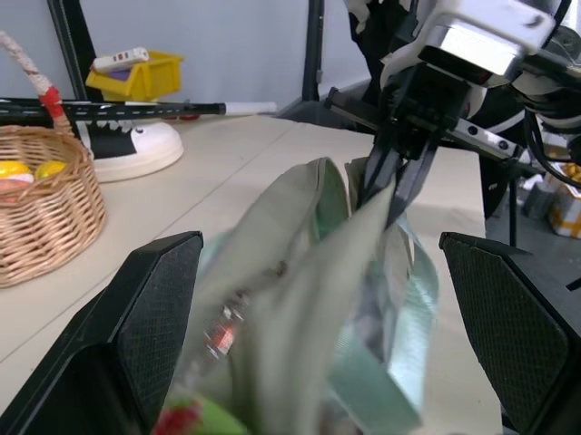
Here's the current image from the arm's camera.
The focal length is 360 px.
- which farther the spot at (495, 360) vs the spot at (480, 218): The spot at (480, 218)
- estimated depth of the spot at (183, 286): 8.7 centimeters
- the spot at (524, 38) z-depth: 13.7 centimeters
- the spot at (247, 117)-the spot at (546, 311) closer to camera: The spot at (546, 311)
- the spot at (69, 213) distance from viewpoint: 37.3 centimeters
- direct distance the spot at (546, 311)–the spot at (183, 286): 7.5 centimeters
